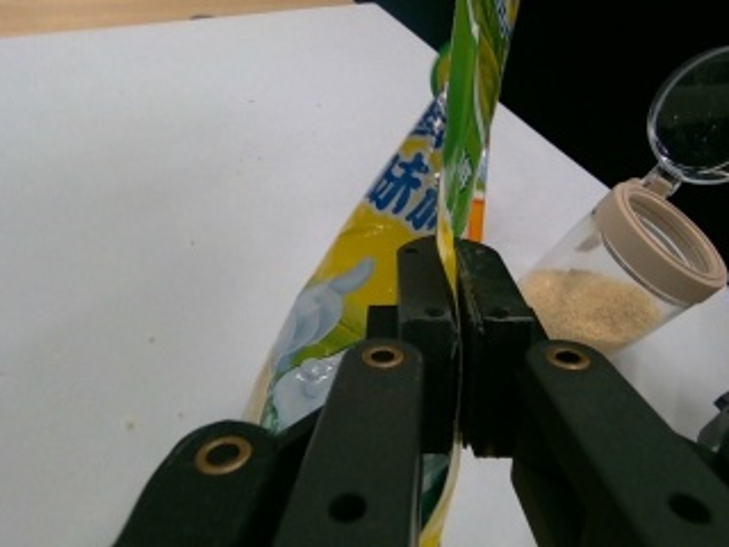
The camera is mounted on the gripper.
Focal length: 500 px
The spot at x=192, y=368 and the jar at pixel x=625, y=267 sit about 22.1cm from each other.
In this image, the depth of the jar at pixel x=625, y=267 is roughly 25.8cm.
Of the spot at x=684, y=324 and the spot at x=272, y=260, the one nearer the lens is the spot at x=272, y=260.
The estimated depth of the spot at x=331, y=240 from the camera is 28.3cm.
